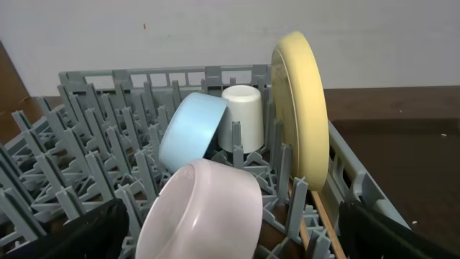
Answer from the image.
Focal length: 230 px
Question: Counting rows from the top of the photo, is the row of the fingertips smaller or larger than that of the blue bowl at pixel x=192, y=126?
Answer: larger

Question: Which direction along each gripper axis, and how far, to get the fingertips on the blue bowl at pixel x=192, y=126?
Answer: 0.042m left, then 0.036m down, then 0.159m forward

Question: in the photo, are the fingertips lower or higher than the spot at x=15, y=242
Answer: higher

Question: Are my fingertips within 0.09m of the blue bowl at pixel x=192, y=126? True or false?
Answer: false

